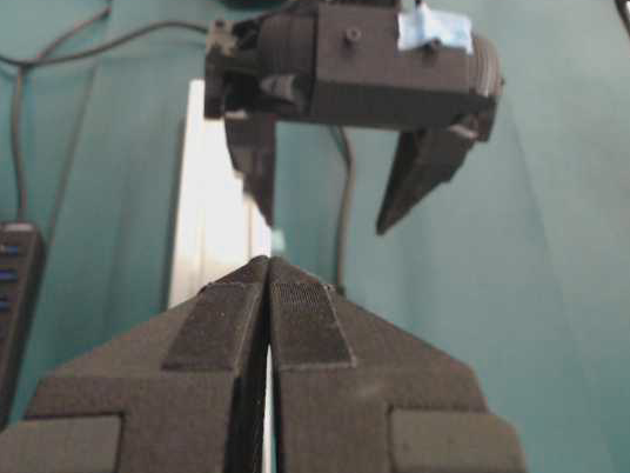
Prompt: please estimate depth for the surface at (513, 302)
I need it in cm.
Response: 47.2 cm

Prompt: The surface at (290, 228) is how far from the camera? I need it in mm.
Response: 495 mm

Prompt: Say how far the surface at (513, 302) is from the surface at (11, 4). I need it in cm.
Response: 47.6 cm

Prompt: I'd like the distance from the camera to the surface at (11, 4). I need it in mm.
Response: 626 mm

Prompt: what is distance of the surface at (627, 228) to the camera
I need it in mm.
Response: 519 mm

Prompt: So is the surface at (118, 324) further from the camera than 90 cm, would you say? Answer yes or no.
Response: no

